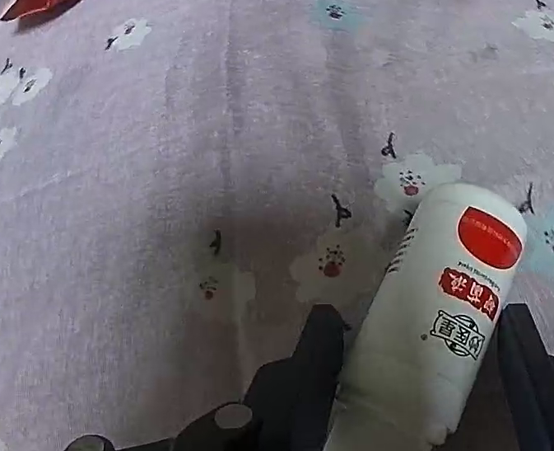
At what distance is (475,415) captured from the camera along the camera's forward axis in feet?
0.39

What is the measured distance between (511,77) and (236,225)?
0.11 meters

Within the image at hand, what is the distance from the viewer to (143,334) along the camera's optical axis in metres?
0.14

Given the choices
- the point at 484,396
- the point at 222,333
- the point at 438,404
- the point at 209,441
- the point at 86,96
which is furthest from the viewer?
the point at 86,96

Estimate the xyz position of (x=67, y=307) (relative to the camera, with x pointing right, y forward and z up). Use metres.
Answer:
(-0.068, 0.151, -0.026)

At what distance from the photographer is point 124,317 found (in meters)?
0.15

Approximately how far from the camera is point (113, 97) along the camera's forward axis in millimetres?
188

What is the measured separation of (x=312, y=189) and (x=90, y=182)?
79 millimetres

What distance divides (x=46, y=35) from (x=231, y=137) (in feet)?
0.41

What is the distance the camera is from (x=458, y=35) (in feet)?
0.58

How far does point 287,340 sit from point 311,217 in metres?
0.04

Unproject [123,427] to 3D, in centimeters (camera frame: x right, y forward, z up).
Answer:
(-4.6, 13.2, -5.6)

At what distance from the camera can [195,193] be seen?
6.35 inches

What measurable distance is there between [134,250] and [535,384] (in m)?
0.12

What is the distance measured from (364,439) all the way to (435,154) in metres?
0.10

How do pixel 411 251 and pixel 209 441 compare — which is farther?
pixel 411 251

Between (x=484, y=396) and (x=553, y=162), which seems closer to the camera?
(x=484, y=396)

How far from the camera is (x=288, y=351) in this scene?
0.13 meters

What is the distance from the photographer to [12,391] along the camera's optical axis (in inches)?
5.55

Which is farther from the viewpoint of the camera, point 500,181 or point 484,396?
point 500,181

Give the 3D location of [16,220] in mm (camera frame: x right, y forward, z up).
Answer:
(-98, 169, 0)

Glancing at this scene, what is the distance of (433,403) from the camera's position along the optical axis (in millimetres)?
95

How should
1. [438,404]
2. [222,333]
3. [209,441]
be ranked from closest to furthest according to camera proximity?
[209,441] → [438,404] → [222,333]
